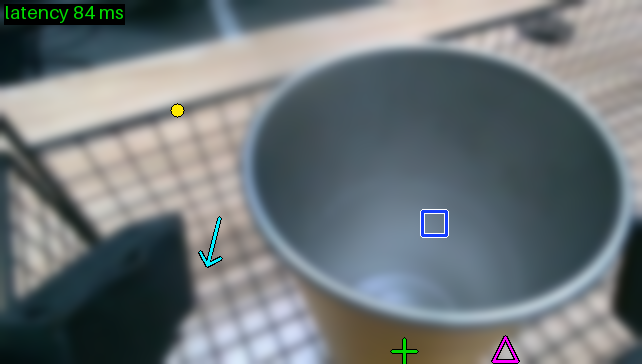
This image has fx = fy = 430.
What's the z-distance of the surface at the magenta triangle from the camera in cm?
17.4
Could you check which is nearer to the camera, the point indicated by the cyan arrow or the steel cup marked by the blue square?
steel cup marked by the blue square
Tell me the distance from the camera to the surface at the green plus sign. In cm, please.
8.7
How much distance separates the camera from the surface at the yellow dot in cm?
17.0
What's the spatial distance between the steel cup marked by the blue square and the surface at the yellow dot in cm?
10.7
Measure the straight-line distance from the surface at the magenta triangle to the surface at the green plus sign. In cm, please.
11.3
